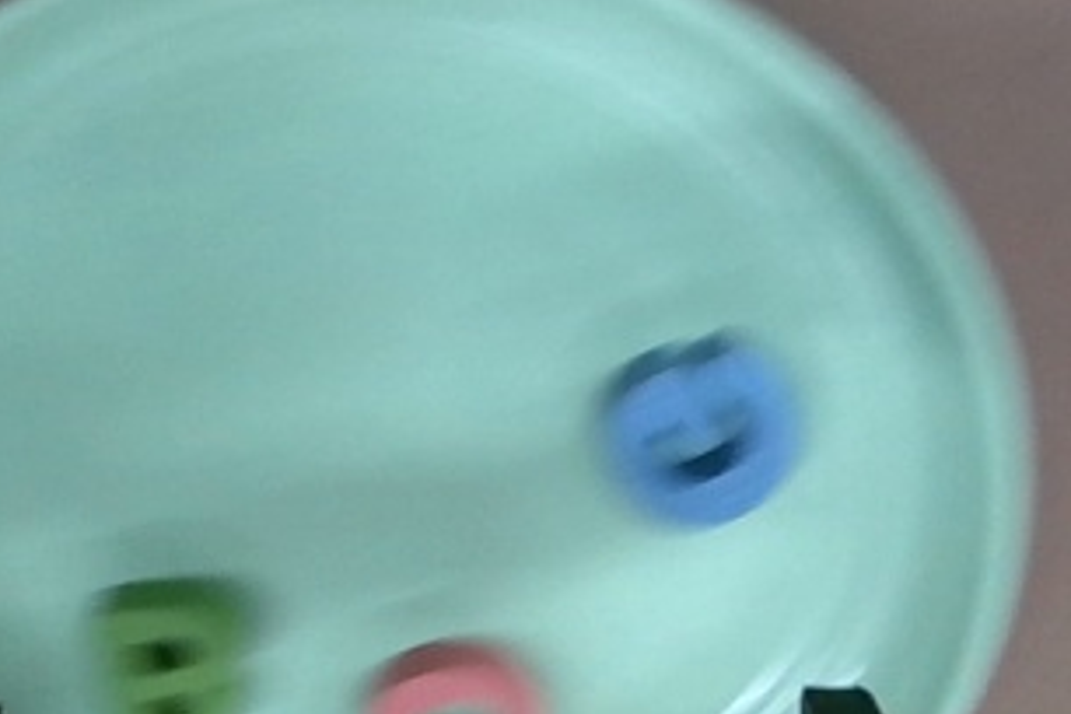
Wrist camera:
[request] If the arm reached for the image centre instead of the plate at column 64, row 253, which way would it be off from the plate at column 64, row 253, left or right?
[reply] right
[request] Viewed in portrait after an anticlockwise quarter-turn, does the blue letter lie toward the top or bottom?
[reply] top
